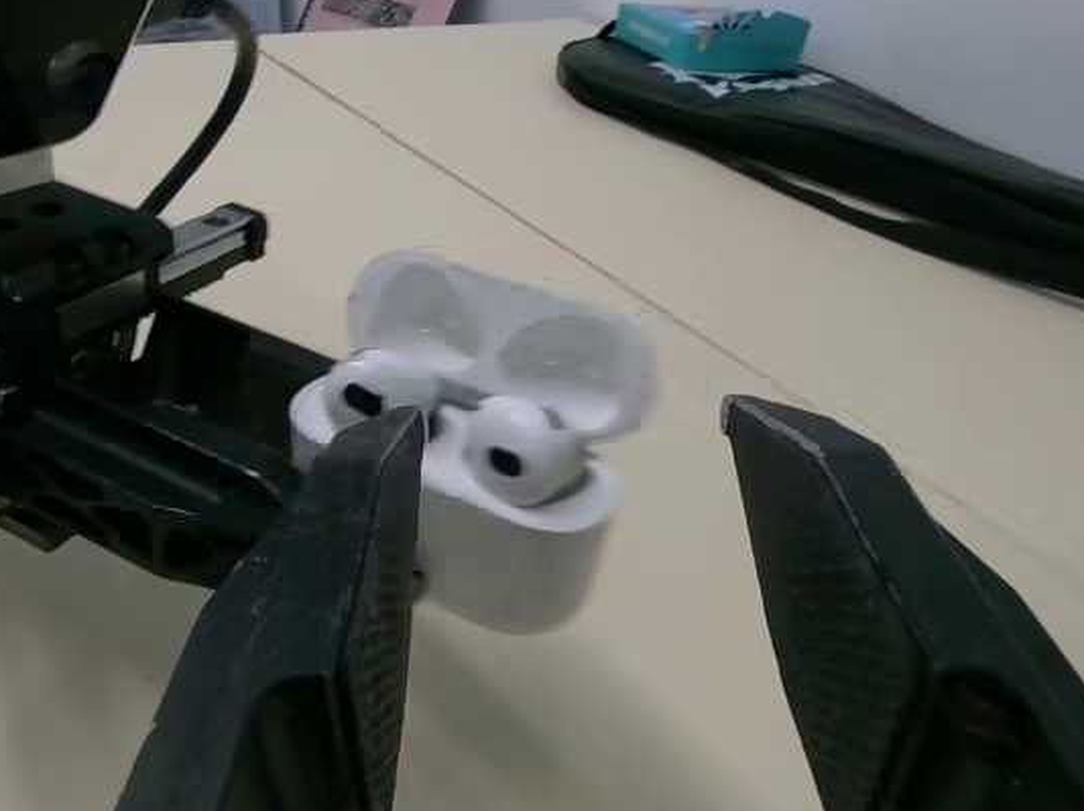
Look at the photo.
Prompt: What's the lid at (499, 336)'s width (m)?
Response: 0.016 metres

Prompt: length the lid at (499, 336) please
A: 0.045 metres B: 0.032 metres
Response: A: 0.045 metres

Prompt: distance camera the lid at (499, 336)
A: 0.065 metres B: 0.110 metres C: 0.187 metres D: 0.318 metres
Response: B: 0.110 metres

